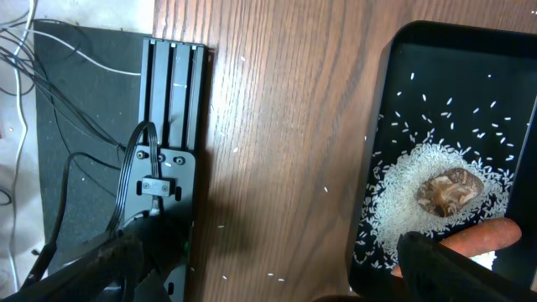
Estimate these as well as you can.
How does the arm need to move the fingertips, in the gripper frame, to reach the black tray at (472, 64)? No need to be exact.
0.20 metres to the right, then 0.03 metres up, then 0.21 metres forward.
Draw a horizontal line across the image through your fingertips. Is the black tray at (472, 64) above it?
Yes.
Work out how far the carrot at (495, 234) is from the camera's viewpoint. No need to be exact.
0.28 metres.
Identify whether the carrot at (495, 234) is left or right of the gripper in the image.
Right.
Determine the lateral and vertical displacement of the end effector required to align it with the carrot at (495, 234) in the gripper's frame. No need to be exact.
0.23 metres to the right, then 0.13 metres down.
